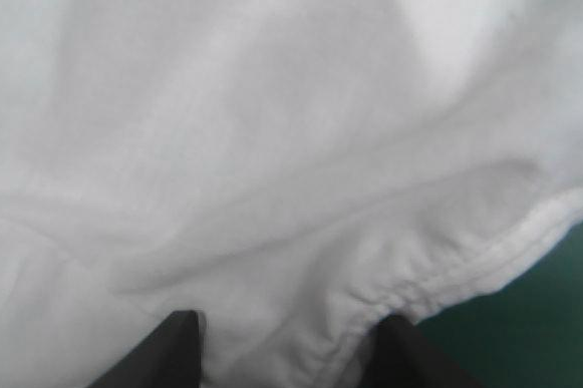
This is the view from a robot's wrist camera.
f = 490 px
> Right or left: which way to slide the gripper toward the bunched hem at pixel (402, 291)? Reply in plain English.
In the photo, the bunched hem at pixel (402, 291) is found to the right of the gripper.
